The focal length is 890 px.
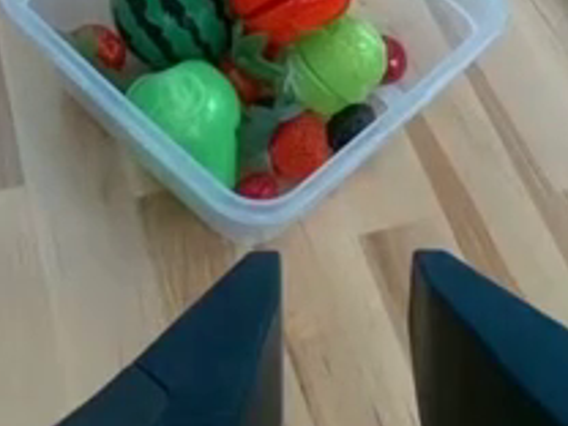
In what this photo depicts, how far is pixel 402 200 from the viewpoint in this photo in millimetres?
420

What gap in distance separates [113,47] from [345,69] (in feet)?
0.351

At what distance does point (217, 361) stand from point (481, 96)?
0.401 metres

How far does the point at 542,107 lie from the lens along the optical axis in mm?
457

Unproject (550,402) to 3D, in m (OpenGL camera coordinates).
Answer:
(0.020, -0.014, -0.069)

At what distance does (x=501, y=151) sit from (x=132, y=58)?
18.6cm

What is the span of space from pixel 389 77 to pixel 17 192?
181 mm

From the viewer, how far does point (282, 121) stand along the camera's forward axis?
0.397 m

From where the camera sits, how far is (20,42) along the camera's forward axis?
43.3cm

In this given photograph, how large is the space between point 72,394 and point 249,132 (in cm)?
13.5

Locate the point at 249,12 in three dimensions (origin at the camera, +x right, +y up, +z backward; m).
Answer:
(-0.015, 0.087, -0.378)

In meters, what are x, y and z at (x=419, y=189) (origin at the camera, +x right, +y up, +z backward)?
(0.064, 0.012, -0.423)

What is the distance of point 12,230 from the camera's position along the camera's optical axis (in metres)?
0.384

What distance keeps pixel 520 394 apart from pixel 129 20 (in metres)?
0.349

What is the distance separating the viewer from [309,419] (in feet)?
1.193

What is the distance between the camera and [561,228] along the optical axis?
424mm

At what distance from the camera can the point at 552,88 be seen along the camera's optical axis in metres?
0.464

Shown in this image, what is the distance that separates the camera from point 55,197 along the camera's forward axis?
394 mm
